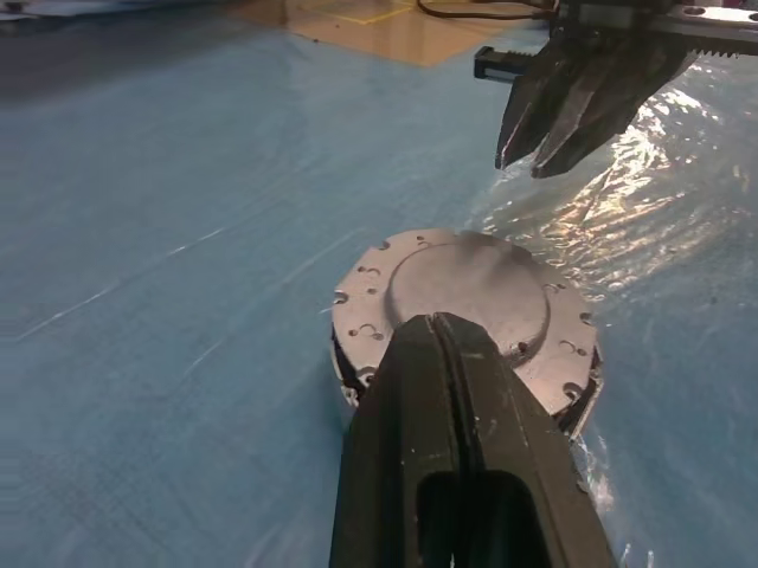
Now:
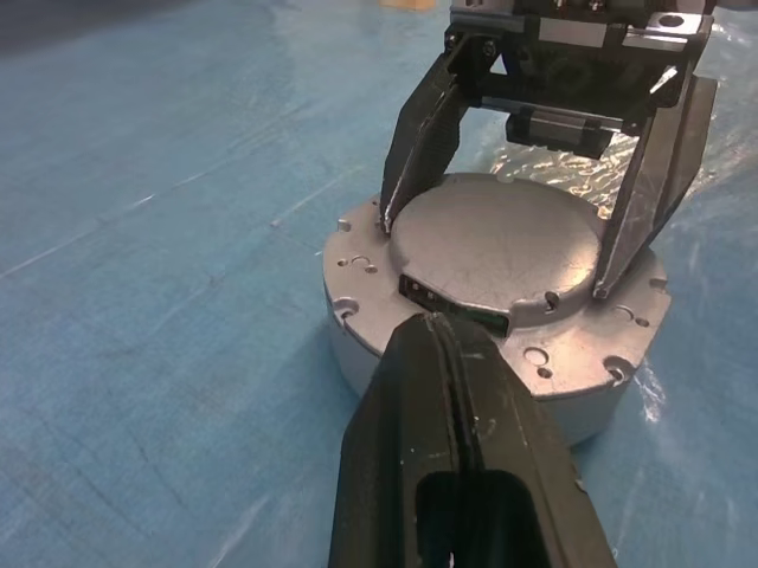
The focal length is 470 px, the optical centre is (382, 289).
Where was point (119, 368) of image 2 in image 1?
[152, 412]
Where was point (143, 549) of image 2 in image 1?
out of view
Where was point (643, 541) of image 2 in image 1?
out of view
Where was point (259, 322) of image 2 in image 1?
[271, 376]
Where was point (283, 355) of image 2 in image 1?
[291, 408]
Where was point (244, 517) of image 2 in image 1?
[256, 548]
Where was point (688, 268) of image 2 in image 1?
[641, 341]
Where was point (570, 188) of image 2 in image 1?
[547, 261]
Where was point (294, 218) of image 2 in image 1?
[303, 278]
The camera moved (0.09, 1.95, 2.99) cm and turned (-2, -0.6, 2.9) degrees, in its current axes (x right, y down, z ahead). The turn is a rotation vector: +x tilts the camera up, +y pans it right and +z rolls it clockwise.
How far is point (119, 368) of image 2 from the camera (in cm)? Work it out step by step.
Same point in image 1: (152, 412)
Lens distortion: small
Without the rotation = (152, 412) rotated by (2, 0.6, -2.9) degrees = (166, 405)
Disparity in x = 166 - 119 = 47 px
Pixels from centre = 166 - 382 = -216 px
Depth = (focal length * move right - pixels from centre * move ahead) / disparity = (470 * 0.09 - (-216) * 2.99) / 47 = (42.3 - (-645.84)) / 47 = 688.14 / 47 = 14.6 cm
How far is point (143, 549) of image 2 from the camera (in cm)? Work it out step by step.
Same point in image 1: out of view, so can't triangulate
Estimated depth: about 10.9 cm
